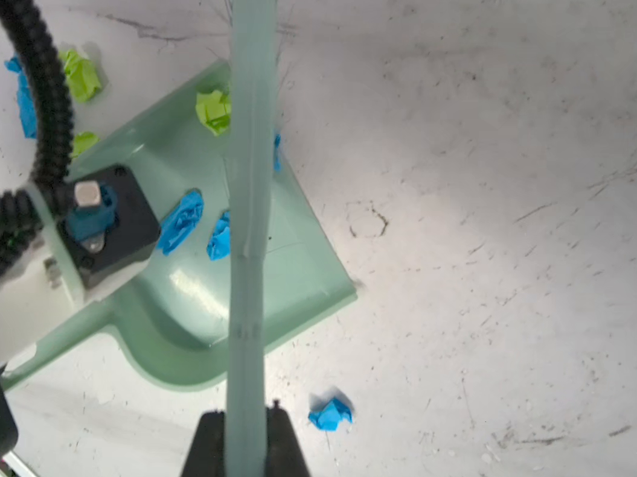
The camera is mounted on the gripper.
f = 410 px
**What's the depth to the point at x=343, y=321?**
24.8 centimeters.

**What's the depth to the point at x=301, y=8?**
22.1 centimeters.

**What's the depth to the point at x=498, y=409?**
25.7 centimeters.

**What's the depth to the point at x=506, y=359?**
25.2 centimeters.

**What's the depth to the point at x=142, y=124?**
22.4 centimeters.

**What's the depth to the point at x=182, y=124?**
22.8 centimeters.

**Not the pixel distance, the real one: how far is the point at x=343, y=321 from the point at x=301, y=8?**
16.8 centimeters.

**Taking depth into account, what's the distance between the point at x=142, y=124 and the point at x=489, y=200?**
19.9 centimeters.

